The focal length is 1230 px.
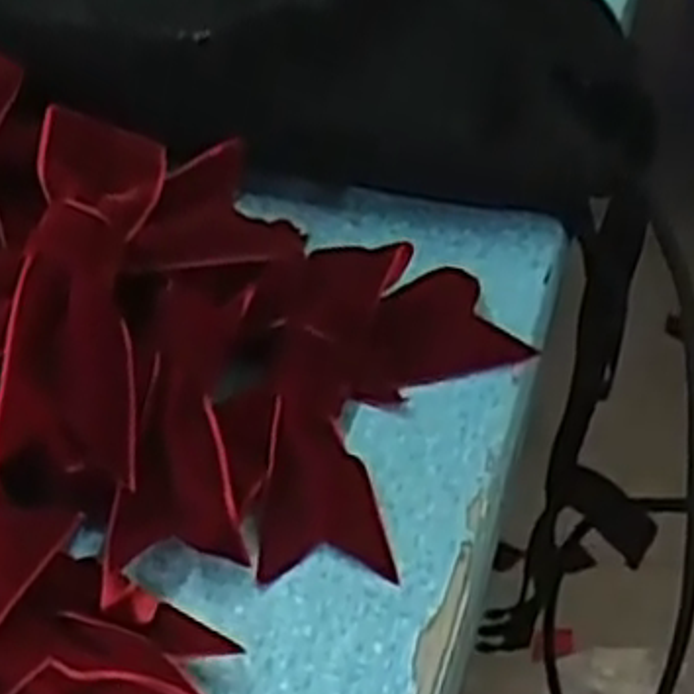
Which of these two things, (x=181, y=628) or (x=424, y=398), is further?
(x=424, y=398)

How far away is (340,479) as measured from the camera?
0.376 meters

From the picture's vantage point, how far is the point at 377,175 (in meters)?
0.466

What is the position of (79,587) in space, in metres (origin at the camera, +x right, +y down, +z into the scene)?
(-0.077, 0.069, 0.348)

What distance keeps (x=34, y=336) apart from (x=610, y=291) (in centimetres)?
23.7

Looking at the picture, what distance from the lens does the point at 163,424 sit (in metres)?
0.356

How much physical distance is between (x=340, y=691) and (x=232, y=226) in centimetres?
15.1

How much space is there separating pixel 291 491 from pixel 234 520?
0.075 feet

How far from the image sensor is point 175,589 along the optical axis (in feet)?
1.174

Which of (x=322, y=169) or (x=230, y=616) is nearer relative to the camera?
(x=230, y=616)

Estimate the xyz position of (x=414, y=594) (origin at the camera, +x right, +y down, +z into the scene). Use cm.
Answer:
(2.0, 7.3, 35.8)

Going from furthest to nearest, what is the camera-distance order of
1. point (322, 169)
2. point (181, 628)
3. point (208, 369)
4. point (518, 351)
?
1. point (322, 169)
2. point (518, 351)
3. point (208, 369)
4. point (181, 628)

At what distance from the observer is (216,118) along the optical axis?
45.9 centimetres

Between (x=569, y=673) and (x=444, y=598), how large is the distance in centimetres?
62.4

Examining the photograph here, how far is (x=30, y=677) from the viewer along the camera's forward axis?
0.311 metres

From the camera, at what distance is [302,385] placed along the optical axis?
1.322 ft

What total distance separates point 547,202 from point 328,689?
8.41 inches

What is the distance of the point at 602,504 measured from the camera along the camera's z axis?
1.907 ft

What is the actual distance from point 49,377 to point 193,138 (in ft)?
0.527

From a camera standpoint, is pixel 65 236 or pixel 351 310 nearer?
pixel 65 236

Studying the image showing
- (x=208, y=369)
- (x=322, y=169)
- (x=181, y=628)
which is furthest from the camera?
(x=322, y=169)

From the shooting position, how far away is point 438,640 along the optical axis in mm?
351

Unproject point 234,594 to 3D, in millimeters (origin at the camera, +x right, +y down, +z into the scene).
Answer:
(-33, 73, 356)
